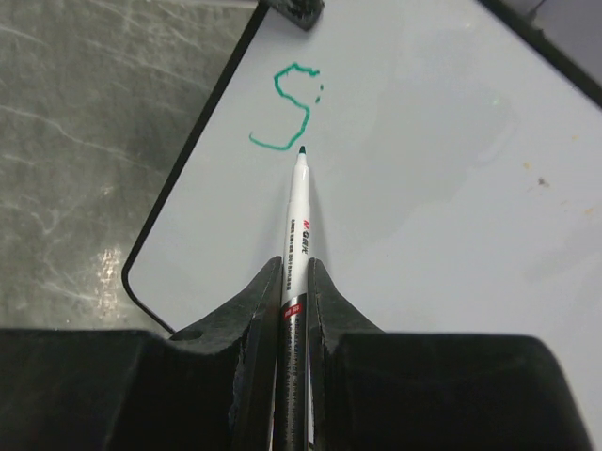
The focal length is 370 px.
What distance separates pixel <331, 137> from pixel <261, 75>? I need it in centimeters. Roughly is fine. Leave out the unit. 5
Along the viewing direction, how far away is pixel <331, 137>? I need it in centimeters. Roughly is fine. Leave out the unit. 19
Find the distance between pixel <183, 81> and the camera. I need it in centimeters. Roughly is fine. Leave out the unit. 39
Between pixel <257, 216> and pixel <568, 192>, which is at greater depth? pixel <257, 216>
Estimate the camera's range to pixel <223, 102>. I need it in centimeters. Roughly is fine. Leave out the unit. 21
Camera distance of pixel <261, 75>? I need it in centimeters. Roughly is fine. Leave out the unit. 19
